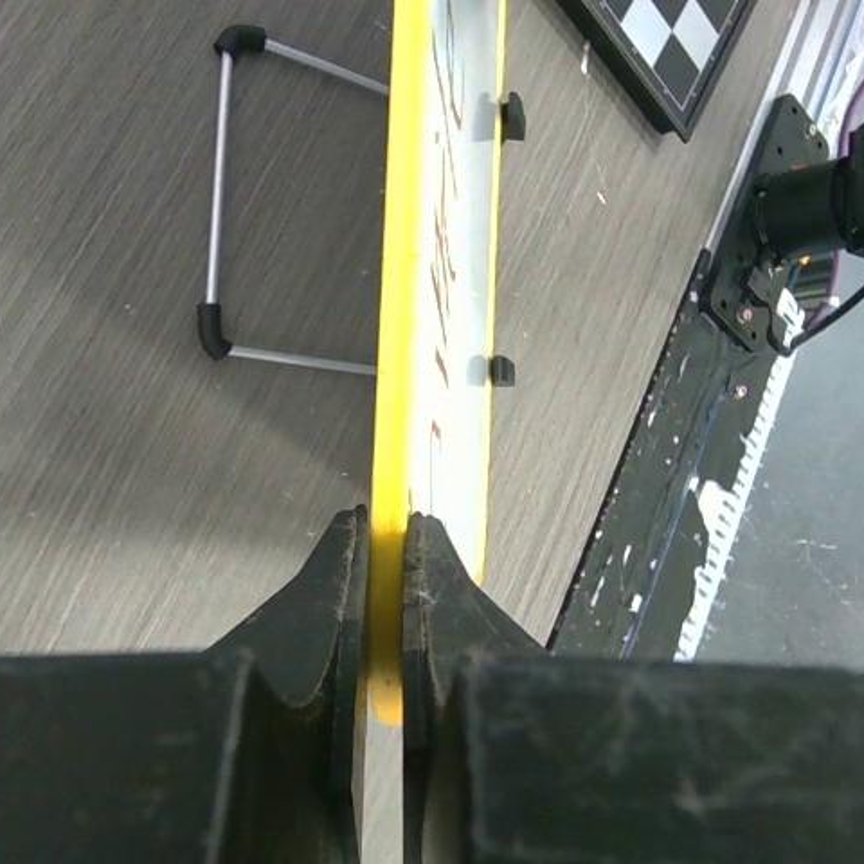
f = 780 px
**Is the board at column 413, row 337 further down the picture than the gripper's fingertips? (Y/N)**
N

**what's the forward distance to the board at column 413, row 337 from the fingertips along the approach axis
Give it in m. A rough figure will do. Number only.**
0.02

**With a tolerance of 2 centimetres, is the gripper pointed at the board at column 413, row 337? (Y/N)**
N

